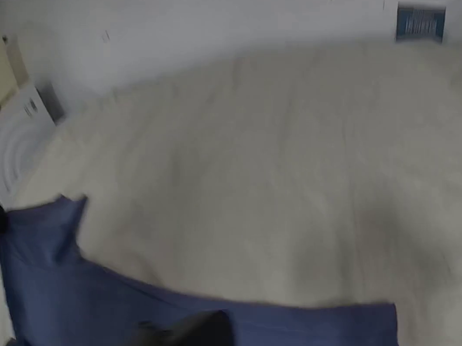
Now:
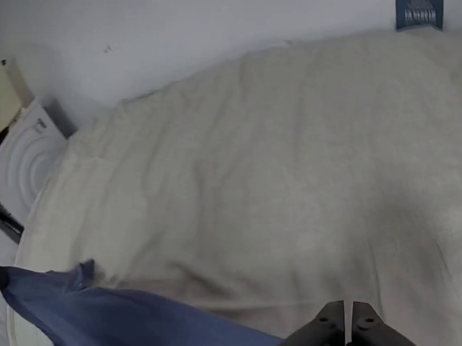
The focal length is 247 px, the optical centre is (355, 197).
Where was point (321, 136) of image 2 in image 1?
[312, 130]
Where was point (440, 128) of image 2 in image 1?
[440, 130]
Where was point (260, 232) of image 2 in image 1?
[235, 227]
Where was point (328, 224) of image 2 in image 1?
[312, 222]
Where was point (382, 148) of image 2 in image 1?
[377, 146]
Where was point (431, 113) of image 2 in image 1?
[430, 115]
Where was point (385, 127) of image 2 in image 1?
[381, 125]
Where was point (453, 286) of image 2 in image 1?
[455, 299]
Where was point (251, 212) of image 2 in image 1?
[226, 205]
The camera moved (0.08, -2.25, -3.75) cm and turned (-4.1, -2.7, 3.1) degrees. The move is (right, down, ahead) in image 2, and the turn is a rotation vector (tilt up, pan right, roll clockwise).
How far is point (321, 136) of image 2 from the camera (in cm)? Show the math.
In image 1: (312, 130)
Lens distortion: small
Without the rotation = (312, 130) rotated by (4.1, 2.7, -3.1) degrees = (319, 113)
Disparity in y = 113 - 136 = -23 px
Pixels from centre = 113 - 197 = -84 px
Depth = (focal length * move down - pixels from centre * move ahead) / disparity = (247 * (-2.25) - (-84) * (-3.75)) / (-23) = (-555.75 - 315) / (-23) = -870.75 / (-23) = 37.9 cm
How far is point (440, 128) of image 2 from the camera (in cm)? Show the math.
In image 1: (440, 130)
Lens distortion: too large to triangulate
Depth by eye ≈ 36.9 cm
